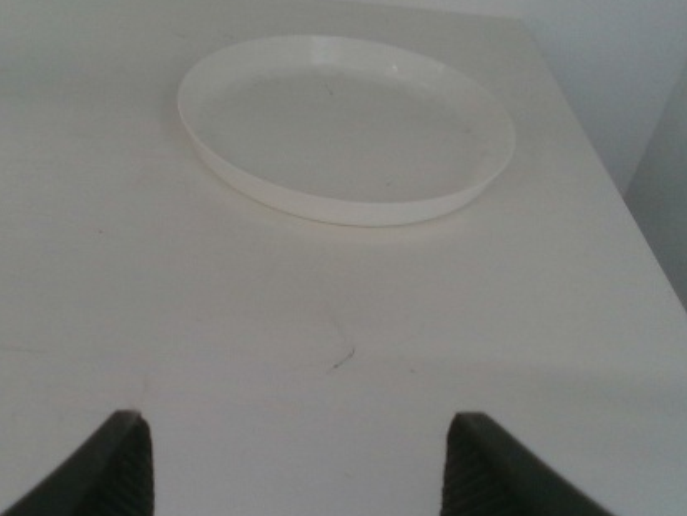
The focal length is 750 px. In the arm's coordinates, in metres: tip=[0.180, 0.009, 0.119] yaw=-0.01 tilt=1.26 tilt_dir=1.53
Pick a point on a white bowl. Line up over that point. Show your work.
White bowl: at (348, 127)
Where the gripper would land: below the image
Error right in the image: about 0.050 m
Error up in the image: about 0.323 m
Image right, in the arm's axes = (cos(yaw), sin(yaw)) = (cos(-0.01), sin(-0.01)) = (1.000, -0.010)
Image up, in the arm's axes = (-sin(yaw), cos(yaw)) = (0.010, 1.000)
Move = error right * image right + error up * image up = 0.050 * (1.000, -0.010) + 0.323 * (0.010, 1.000) = (0.053, 0.323) m
Target = tip + move = (0.180, 0.009) + (0.053, 0.323) = (0.233, 0.332) m
Length of the move = sqrt(0.053^2 + 0.323^2) = 0.327 m
Lined up already (within 0.02 m)? 0.327 >= 0.02, so no
